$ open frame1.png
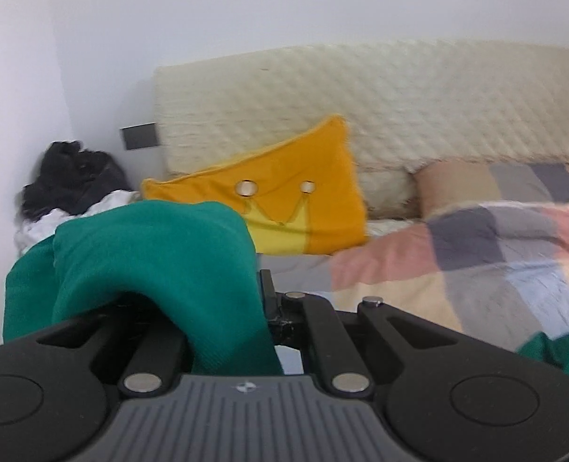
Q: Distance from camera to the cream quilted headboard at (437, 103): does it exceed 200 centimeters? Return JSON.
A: {"estimate": false}
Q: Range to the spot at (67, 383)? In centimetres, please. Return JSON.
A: {"estimate_cm": 5.5}
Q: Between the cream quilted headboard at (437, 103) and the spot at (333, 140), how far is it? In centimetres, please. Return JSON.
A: {"estimate_cm": 34.5}
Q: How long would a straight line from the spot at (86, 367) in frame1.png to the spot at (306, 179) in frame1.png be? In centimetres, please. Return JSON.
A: {"estimate_cm": 88.3}
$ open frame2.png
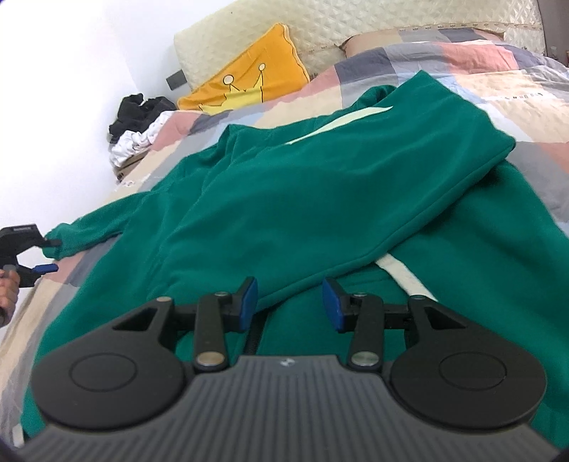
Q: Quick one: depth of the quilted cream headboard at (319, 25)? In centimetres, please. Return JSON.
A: {"estimate_cm": 86.2}
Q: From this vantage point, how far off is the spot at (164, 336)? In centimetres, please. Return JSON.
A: {"estimate_cm": 7.0}
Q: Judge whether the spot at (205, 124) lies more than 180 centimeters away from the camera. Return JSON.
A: {"estimate": false}
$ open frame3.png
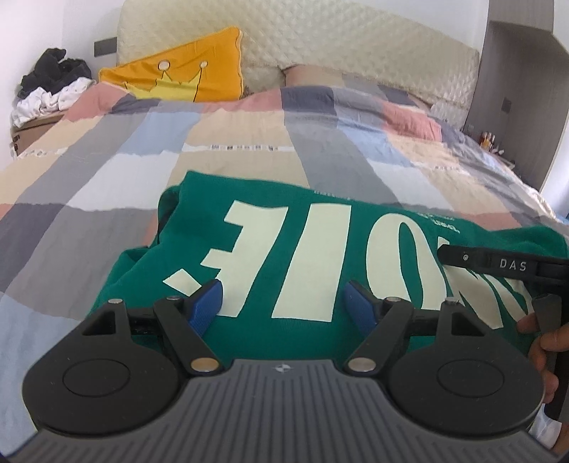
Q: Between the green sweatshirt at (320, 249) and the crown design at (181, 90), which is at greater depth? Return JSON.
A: {"estimate": "crown design"}
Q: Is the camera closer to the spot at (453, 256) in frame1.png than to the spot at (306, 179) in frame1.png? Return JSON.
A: {"estimate": true}
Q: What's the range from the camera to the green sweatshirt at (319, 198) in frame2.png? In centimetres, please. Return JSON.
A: {"estimate_cm": 21.6}
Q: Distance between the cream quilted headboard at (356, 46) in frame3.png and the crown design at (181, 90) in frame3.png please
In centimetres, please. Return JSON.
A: {"estimate_cm": 75.0}
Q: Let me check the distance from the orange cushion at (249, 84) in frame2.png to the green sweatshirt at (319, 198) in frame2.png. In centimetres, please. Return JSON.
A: {"estimate_cm": 89.2}
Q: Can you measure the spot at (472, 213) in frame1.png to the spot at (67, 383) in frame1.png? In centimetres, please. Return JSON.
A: {"estimate_cm": 85.5}
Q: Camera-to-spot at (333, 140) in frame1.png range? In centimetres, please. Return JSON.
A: {"estimate_cm": 92.4}
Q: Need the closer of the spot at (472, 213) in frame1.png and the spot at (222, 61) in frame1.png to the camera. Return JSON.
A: {"estimate": "spot at (472, 213) in frame1.png"}
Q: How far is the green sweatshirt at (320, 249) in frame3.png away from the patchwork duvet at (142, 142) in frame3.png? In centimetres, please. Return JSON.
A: {"estimate_cm": 53.7}
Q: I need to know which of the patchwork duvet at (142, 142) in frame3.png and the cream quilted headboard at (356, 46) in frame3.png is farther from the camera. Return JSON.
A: {"estimate": "cream quilted headboard"}
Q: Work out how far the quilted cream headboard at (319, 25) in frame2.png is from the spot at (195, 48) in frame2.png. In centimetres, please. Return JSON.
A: {"estimate_cm": 62.4}
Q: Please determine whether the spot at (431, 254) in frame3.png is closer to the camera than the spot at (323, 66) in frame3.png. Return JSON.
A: {"estimate": true}
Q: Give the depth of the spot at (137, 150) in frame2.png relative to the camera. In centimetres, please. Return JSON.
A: {"estimate_cm": 116.7}
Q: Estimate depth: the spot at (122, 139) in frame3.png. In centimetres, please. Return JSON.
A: {"estimate_cm": 54.5}
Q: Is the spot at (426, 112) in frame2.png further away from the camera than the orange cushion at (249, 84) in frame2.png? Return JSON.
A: {"estimate": false}
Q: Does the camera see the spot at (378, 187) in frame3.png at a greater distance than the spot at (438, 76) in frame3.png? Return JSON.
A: {"estimate": false}
